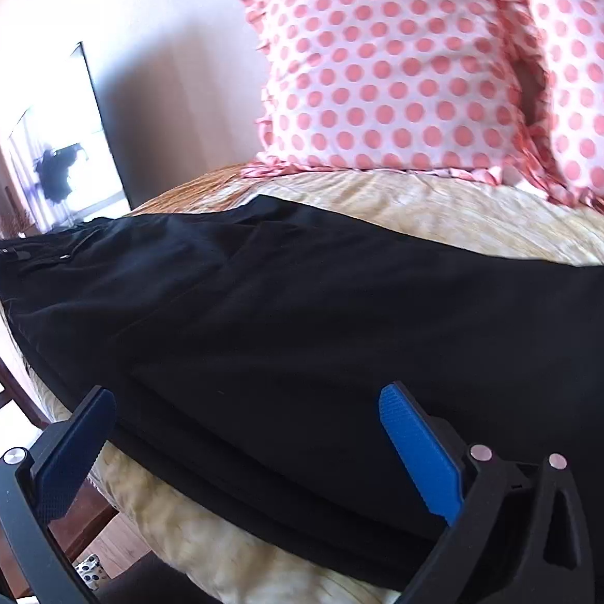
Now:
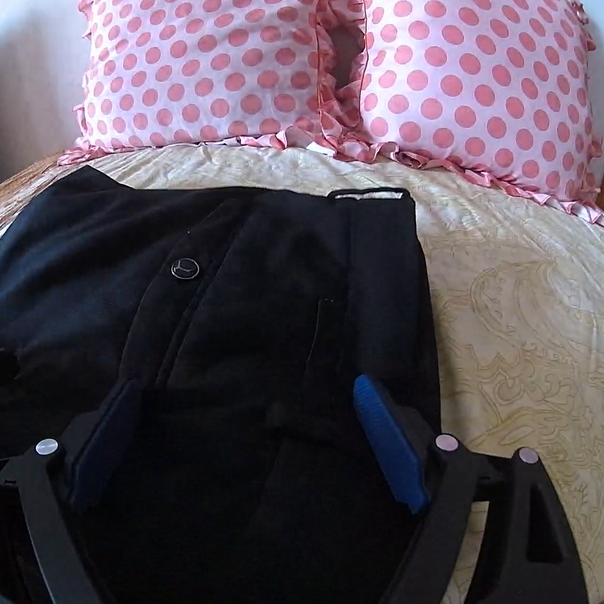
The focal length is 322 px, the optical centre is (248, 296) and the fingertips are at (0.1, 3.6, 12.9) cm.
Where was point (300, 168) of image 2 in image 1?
[523, 208]
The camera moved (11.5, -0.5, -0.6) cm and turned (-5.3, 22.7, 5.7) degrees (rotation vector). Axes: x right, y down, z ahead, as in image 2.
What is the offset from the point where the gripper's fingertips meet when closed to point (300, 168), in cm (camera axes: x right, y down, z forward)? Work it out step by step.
Same point in image 1: (523, 208)
Lens distortion: too large to triangulate
Estimated depth ≈ 32.6 cm
Right of the camera ≈ 5.7 cm
Down from the camera ≈ -13.9 cm
From the fingertips = (right, down, depth) - fingertips = (5.7, -13.9, 32.6) - (0.1, 3.6, 12.9) = (5.6, -17.5, 19.7) cm
Would the fingertips close on that exact spot? no
